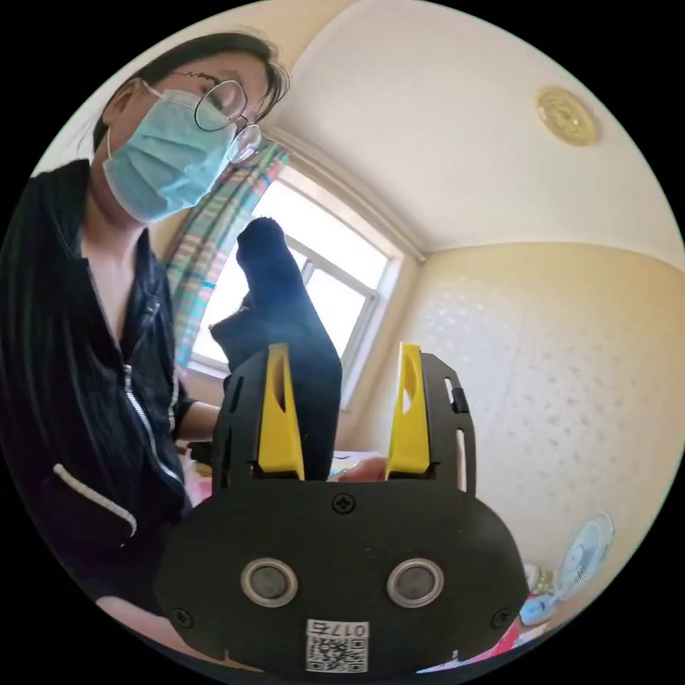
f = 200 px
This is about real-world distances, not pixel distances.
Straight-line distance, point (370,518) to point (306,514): 0.7 in.
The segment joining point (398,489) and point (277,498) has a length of 1.3 in.
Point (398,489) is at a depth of 1.9 in.
